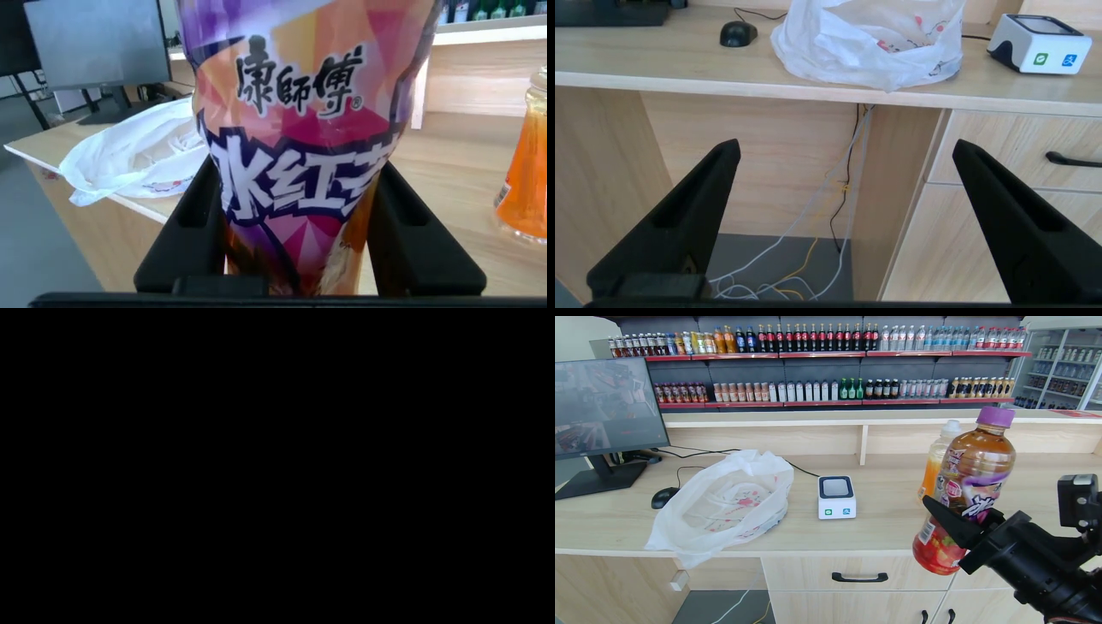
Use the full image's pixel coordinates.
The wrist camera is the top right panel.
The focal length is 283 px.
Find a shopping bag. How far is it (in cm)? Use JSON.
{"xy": [871, 38], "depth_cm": 26.6}
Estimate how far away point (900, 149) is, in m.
0.578
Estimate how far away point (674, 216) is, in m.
0.088
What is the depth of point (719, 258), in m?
1.215
